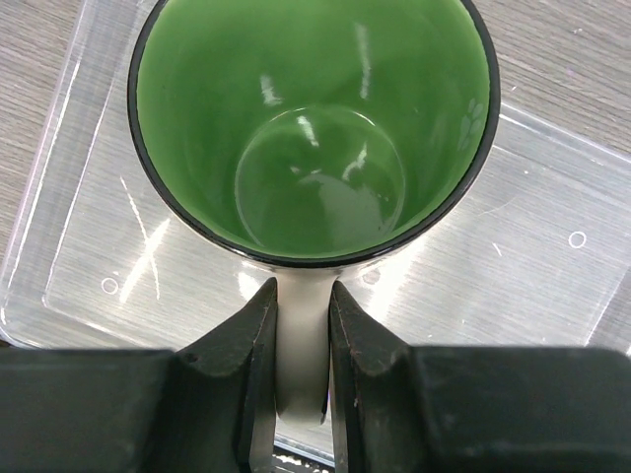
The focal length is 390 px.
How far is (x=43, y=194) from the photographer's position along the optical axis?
0.24 meters

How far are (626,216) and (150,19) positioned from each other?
283 mm

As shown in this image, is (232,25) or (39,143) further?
(39,143)

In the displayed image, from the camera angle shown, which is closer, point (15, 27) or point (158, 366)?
point (158, 366)

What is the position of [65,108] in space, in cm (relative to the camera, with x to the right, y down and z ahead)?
(-14.7, -7.9, 23.0)

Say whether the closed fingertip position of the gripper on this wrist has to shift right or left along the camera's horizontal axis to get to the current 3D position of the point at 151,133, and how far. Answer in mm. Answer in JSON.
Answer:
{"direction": "left", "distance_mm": 42}

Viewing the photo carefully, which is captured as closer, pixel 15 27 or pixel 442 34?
pixel 442 34

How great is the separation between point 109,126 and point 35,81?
0.05m

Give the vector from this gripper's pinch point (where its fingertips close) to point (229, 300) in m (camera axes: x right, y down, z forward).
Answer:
(-0.050, 0.020, 0.099)

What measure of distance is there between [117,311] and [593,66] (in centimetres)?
33.0

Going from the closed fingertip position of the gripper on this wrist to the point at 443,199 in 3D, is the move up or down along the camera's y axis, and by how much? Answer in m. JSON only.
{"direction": "up", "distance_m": 0.028}

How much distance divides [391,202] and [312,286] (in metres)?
0.06

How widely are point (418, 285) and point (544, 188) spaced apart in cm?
9.8

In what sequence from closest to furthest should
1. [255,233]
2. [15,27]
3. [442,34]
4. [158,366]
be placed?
[158,366] → [442,34] → [255,233] → [15,27]

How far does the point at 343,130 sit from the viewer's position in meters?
0.17

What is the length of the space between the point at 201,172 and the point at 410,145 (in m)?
0.08

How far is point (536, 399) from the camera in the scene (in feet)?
0.10

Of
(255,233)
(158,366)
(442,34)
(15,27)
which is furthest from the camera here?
(15,27)

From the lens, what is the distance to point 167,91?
11.8 centimetres

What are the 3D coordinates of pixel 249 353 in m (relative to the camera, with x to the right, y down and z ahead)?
(-0.012, 0.022, 0.076)

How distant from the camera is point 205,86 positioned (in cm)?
13.4

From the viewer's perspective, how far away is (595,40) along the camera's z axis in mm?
226

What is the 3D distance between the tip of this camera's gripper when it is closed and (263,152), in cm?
6.3

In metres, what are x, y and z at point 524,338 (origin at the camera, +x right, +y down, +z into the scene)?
(0.141, 0.065, 0.254)

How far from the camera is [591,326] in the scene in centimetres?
25.3

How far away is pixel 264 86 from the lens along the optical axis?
6.07 inches

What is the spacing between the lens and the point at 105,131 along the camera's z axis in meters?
0.23
